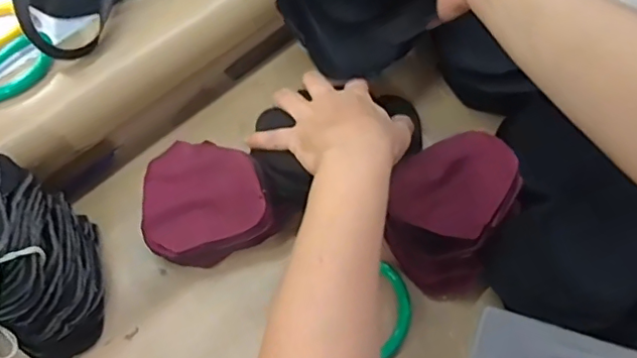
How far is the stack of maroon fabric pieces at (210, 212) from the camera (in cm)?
47.5
